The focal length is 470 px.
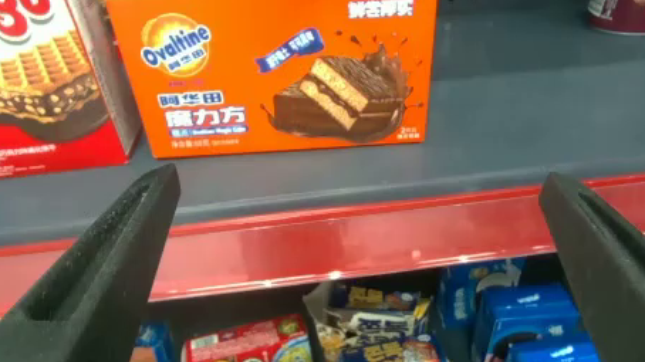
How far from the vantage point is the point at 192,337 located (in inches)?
20.97

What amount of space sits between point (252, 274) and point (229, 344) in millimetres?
318

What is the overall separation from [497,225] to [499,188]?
21 mm

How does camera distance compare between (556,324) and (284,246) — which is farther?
(556,324)

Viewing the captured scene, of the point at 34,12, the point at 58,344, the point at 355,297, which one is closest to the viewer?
the point at 58,344

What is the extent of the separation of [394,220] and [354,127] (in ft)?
0.218

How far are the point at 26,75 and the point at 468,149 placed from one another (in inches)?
9.58

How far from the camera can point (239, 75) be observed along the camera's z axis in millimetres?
252

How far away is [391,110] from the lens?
0.894 ft

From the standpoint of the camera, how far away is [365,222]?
237mm

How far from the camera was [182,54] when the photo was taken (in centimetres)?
24.4

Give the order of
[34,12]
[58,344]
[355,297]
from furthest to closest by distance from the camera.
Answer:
[355,297]
[34,12]
[58,344]

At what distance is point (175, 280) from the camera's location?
23.7cm

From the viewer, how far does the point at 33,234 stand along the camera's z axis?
231mm

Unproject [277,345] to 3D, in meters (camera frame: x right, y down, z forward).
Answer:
(-0.051, 0.188, 0.520)

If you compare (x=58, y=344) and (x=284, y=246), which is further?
(x=284, y=246)

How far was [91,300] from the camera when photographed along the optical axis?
0.081 metres

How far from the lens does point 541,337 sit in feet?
1.599

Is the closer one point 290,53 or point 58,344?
point 58,344

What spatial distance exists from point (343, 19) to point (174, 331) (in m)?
0.442

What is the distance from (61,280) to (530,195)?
0.224m

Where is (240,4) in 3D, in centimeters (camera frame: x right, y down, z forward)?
(-4.0, -8.6, 23.4)

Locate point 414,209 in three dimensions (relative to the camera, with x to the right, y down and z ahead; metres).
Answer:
(0.047, 0.015, 0.237)
